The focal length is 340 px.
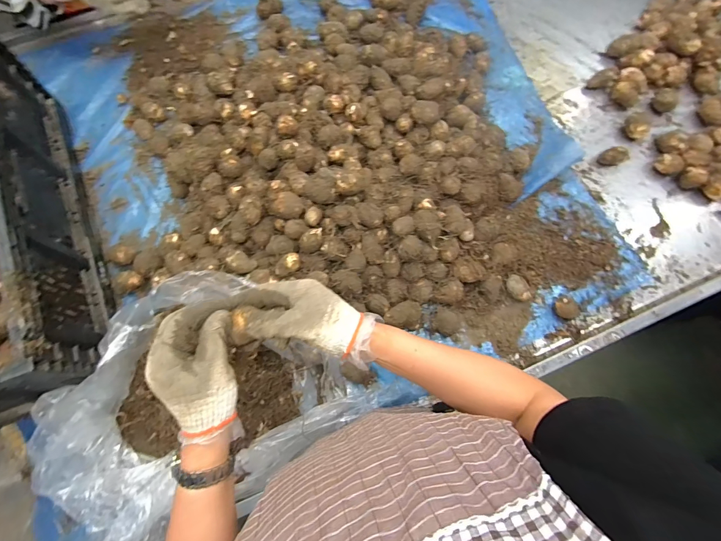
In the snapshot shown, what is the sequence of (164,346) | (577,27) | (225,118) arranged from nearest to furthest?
(164,346)
(225,118)
(577,27)

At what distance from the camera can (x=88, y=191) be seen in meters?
0.674

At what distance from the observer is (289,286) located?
370 mm

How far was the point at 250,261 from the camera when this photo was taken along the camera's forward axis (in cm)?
59.4

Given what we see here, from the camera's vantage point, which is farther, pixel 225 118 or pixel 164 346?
pixel 225 118

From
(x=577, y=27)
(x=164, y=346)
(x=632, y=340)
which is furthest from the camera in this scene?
(x=632, y=340)

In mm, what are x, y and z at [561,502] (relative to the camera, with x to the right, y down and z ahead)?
(125, 144, 212)

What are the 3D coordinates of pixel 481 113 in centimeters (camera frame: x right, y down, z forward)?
(24.8, -32.1, 69.6)

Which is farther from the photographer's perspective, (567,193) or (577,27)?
(577,27)

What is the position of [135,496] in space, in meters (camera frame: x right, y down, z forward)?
(-0.337, 0.339, 0.510)

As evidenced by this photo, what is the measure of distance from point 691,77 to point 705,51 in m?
0.048

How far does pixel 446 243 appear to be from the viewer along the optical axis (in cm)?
58.2

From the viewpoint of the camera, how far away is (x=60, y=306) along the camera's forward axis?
0.492 meters

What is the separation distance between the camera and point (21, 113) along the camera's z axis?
1.859 ft

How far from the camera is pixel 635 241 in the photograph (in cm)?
62.3

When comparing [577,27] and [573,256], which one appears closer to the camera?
[573,256]

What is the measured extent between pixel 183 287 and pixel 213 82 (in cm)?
41.9

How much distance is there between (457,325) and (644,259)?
14.32 inches

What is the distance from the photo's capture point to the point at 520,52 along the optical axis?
2.440ft

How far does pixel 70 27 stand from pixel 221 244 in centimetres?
63.4

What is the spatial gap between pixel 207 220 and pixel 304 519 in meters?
0.522

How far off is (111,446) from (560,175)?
35.70 inches

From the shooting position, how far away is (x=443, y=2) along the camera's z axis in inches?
30.82
